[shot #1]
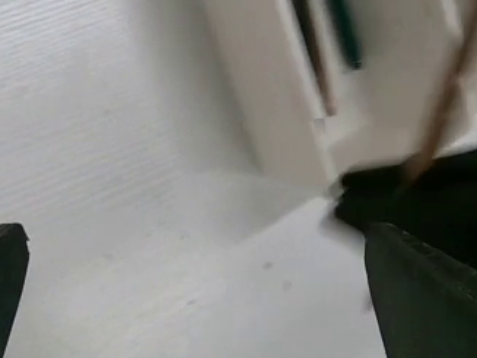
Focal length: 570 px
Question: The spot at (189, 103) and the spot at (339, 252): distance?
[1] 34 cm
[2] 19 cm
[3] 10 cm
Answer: 2

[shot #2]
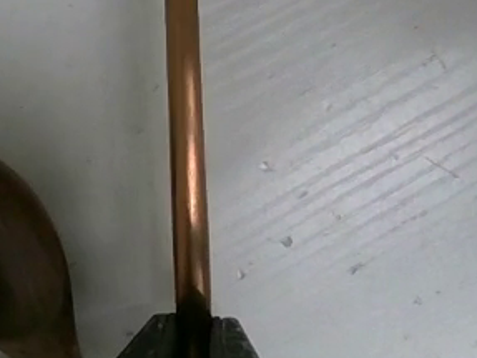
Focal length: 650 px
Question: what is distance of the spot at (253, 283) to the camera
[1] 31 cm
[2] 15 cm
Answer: 2

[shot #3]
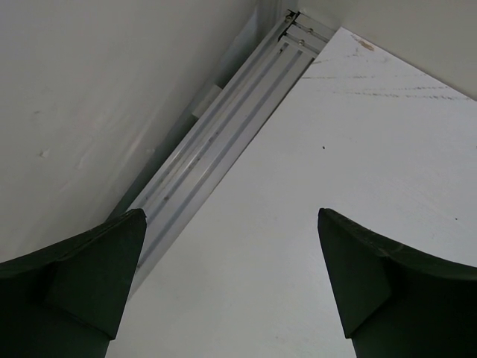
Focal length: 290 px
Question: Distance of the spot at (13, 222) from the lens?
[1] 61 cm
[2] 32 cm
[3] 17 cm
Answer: 2

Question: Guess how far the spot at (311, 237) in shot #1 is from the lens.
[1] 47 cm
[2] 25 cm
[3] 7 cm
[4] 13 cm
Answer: 1

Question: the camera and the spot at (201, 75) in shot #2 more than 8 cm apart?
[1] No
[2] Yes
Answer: 2

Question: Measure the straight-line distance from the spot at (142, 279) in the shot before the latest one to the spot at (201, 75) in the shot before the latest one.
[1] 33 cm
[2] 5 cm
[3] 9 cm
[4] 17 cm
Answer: 2

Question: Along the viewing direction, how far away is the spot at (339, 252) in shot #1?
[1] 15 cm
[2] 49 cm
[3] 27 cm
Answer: 2

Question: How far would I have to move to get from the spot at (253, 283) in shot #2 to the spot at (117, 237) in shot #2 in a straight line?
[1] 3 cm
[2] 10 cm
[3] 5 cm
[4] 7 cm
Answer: 1

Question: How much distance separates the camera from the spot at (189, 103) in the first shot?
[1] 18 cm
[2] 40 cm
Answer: 2

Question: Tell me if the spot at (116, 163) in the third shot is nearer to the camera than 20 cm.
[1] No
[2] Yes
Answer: 1

